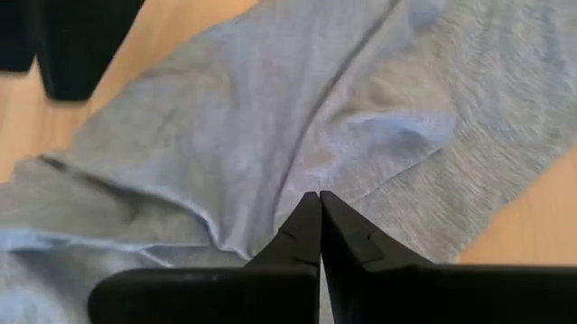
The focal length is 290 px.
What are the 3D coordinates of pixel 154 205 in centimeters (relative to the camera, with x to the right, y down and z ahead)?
(-6.7, 2.2, 14.5)

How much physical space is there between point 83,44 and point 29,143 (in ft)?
0.376

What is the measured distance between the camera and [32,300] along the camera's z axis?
0.470 feet

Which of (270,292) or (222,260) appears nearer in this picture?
(270,292)

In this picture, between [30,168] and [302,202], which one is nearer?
[302,202]

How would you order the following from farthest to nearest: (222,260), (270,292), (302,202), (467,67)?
(467,67) > (222,260) > (302,202) > (270,292)

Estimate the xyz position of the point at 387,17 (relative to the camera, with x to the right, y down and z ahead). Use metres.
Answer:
(0.069, -0.100, 0.201)

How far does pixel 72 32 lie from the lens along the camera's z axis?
0.301 ft

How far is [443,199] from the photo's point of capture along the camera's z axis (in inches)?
7.59

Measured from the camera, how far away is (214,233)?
155 millimetres

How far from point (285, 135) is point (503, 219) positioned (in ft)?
0.518

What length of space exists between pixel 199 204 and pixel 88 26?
0.089 m

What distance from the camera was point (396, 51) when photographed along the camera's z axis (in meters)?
0.204

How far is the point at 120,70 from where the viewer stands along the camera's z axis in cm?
18.4

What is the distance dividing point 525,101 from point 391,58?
110 mm

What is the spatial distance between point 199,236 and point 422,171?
5.73 inches

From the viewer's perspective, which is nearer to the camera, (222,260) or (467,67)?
(222,260)

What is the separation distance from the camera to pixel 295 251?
6.4 centimetres

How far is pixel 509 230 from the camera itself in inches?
7.65

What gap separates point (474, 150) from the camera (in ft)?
0.666

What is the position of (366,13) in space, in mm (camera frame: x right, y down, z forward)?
(54, -102, 200)

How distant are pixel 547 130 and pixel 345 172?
6.47 inches

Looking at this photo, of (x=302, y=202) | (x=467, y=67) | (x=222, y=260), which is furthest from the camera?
(x=467, y=67)
